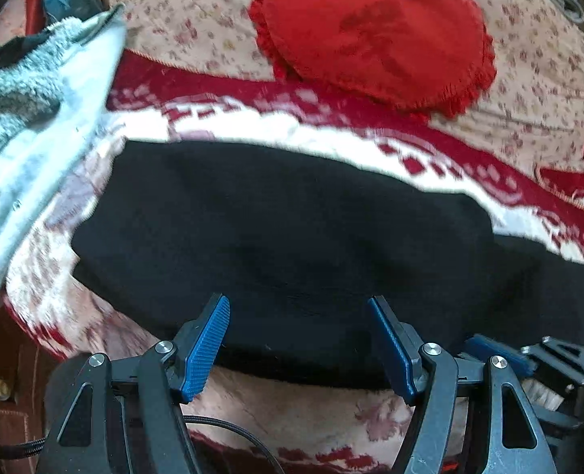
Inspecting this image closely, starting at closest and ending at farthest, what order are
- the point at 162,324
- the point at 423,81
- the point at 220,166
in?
the point at 162,324 → the point at 220,166 → the point at 423,81

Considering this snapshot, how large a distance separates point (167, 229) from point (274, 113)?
0.169 m

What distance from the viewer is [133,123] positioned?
0.234 m

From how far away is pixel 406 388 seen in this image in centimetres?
6.1

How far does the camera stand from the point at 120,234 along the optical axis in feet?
0.423

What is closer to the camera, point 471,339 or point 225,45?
point 471,339

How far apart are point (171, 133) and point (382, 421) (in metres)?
0.318

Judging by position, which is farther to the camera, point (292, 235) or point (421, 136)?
point (421, 136)

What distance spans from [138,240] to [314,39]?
0.366 m

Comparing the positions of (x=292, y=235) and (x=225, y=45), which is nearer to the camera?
(x=292, y=235)

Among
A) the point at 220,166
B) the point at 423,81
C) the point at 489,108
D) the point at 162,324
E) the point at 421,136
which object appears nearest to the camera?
the point at 162,324

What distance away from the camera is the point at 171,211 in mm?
142

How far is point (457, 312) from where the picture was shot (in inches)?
5.21

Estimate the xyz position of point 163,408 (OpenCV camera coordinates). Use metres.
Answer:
(-0.034, 0.044, 0.047)

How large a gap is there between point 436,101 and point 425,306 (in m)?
0.376

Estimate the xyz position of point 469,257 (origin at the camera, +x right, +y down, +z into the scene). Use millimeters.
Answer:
(126, 14, 144)

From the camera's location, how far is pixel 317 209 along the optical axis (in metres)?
0.158

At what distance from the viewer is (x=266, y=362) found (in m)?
0.120

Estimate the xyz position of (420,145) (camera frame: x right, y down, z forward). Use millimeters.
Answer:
(146, -106, 244)

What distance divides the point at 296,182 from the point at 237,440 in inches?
7.71

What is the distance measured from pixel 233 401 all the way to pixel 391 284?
12.4 cm

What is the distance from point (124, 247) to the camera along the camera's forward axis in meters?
0.125

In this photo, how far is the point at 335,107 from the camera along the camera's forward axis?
265 millimetres
